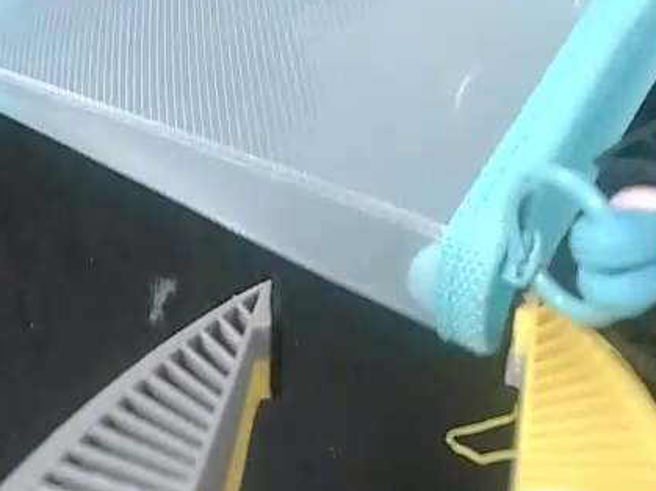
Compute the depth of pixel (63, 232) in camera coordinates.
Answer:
around 28.7 centimeters
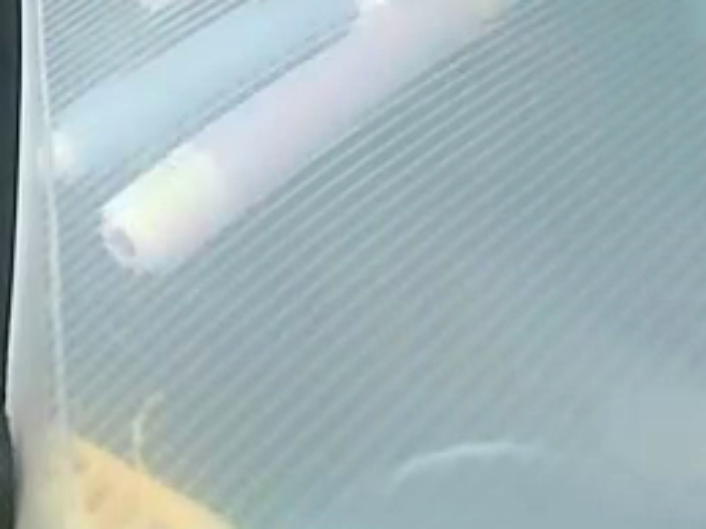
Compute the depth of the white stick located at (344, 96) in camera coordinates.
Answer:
around 24.6 centimeters
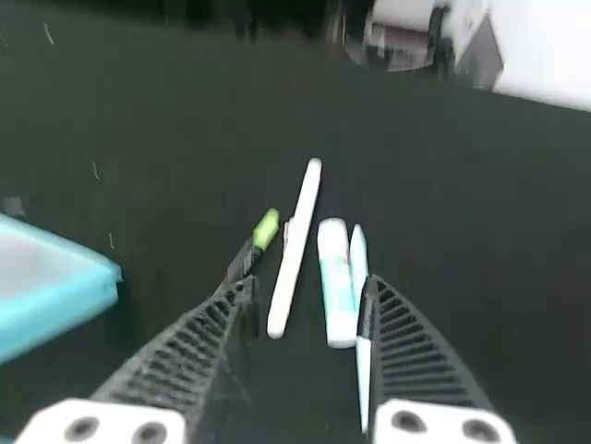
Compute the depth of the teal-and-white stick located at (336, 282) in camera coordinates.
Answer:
around 28.9 centimeters
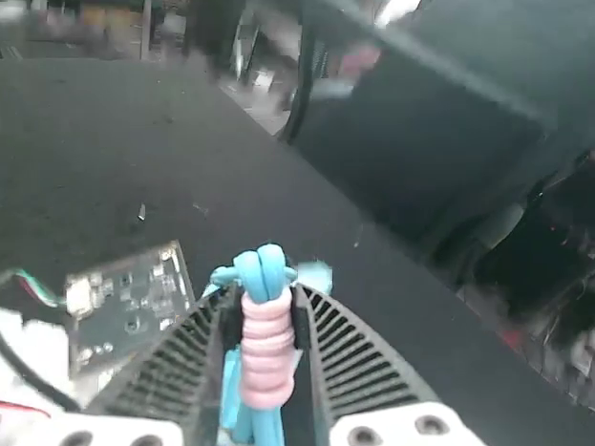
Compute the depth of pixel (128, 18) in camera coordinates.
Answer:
around 208.6 centimeters
